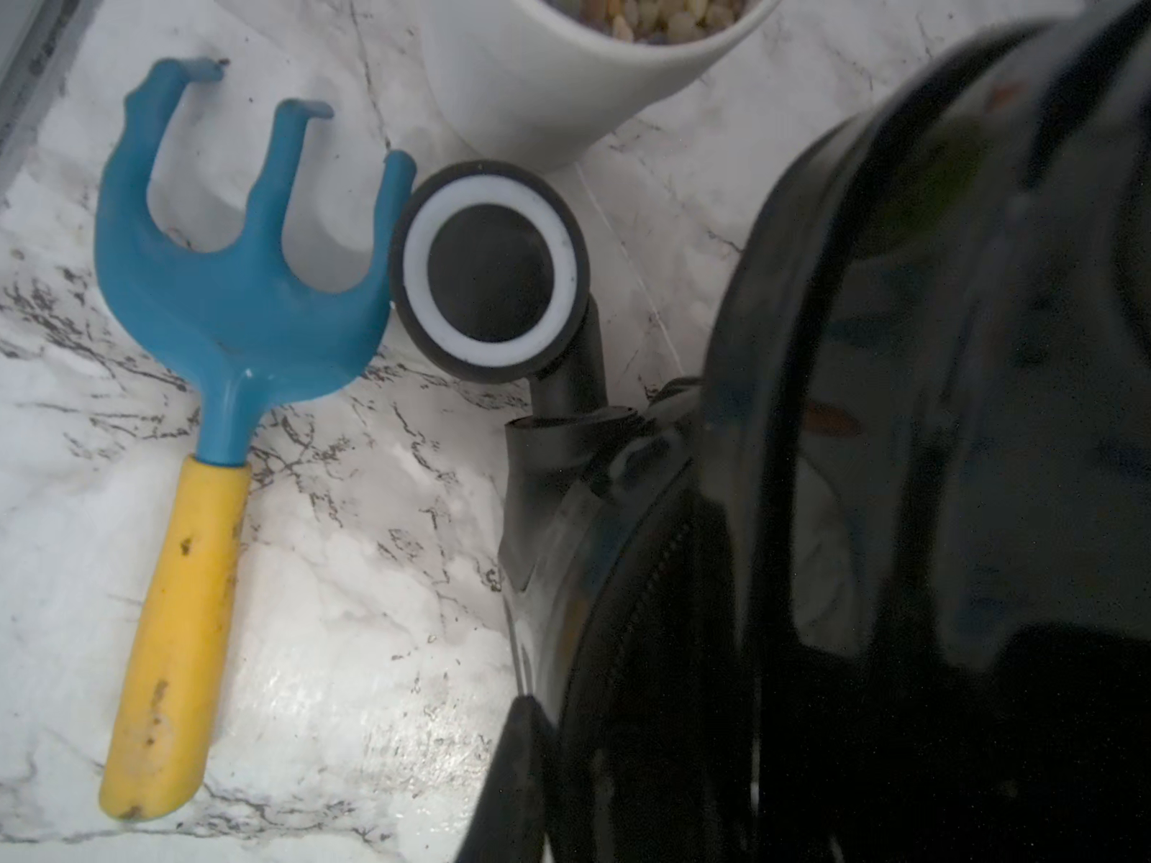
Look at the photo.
<question>What's the overall length of the yellow handle?</question>
<answer>~98mm.</answer>
<question>What is the Euclidean distance between the white pot near (565,74) and the yellow handle near (177,641)?</question>
<answer>~172mm.</answer>
<question>Which object lies further away from the lens, the white pot or the yellow handle?</question>
<answer>The yellow handle.</answer>
